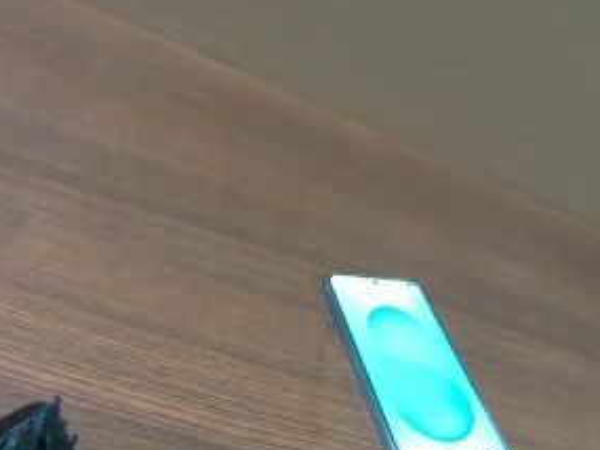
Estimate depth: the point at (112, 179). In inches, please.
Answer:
Approximately 16.5 inches.
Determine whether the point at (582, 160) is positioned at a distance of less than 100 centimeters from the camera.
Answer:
Yes.
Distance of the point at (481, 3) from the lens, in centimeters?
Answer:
Approximately 56.1 centimeters.
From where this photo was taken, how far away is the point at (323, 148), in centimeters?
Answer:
Approximately 55.9 centimeters.
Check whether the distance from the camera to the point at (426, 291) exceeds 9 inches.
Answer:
Yes.
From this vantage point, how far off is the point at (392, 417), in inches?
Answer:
Approximately 13.6 inches.
